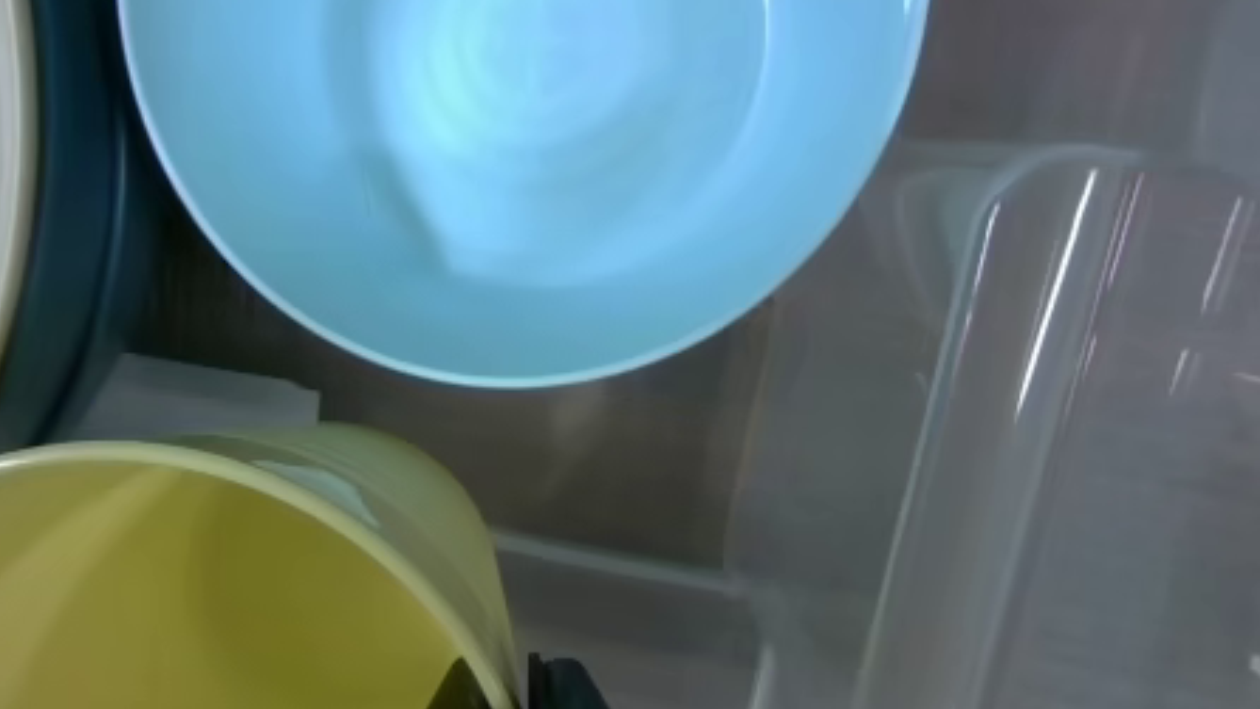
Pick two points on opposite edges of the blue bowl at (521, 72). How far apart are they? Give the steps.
Actual span ≈ 11.2 cm
Opposite edges: (148, 121), (894, 121)
Apparent span = 894 − 148 = 746 px
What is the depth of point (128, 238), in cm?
16.3
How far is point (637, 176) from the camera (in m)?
0.180
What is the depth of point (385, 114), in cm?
18.3
